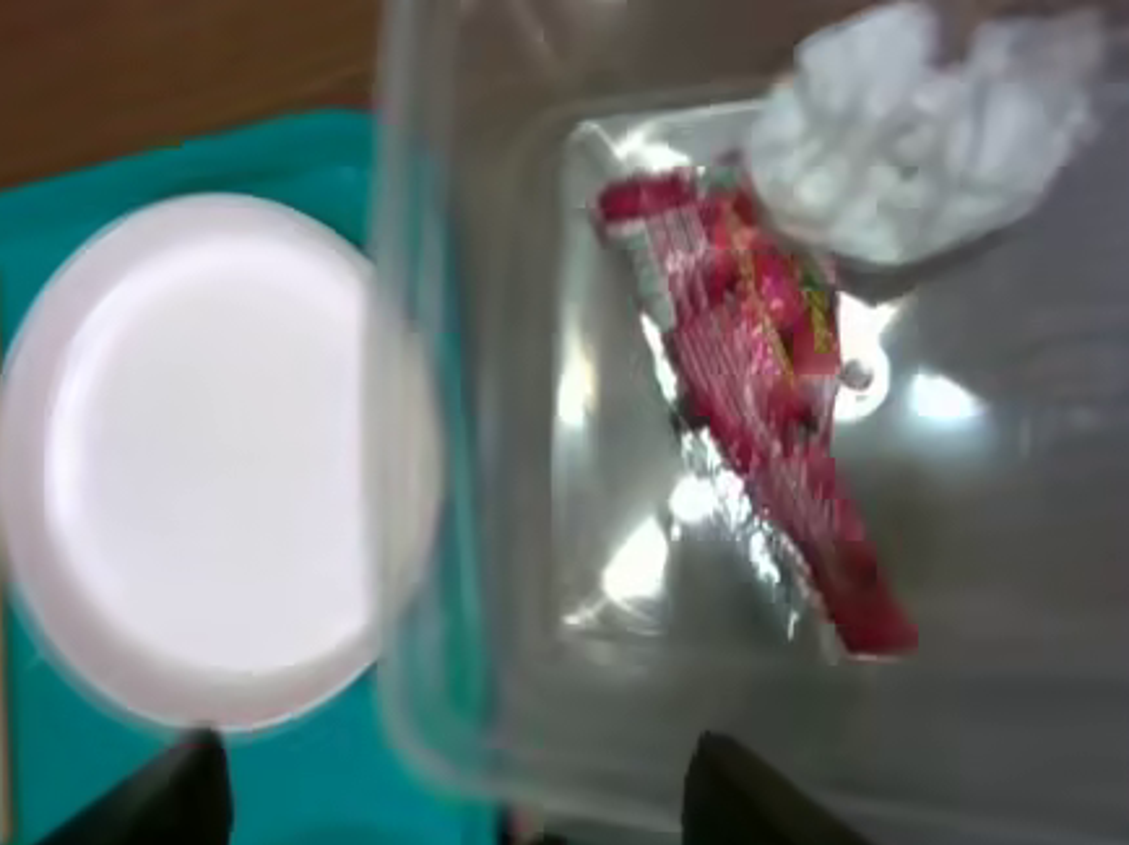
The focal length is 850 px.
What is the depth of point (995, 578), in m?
0.223
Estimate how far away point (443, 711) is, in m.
0.270
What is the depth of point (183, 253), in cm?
29.9
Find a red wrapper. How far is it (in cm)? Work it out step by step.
Position in the image: (740, 297)
Edges: (677, 171), (897, 651)
Apparent size = sqrt((897 - 677)^2 + (651 - 171)^2) = 528 px
Real size ≈ 13.5 cm
Depth = focal length * real size / apparent size = 850 * 13.5 / 528 = 21.7 cm
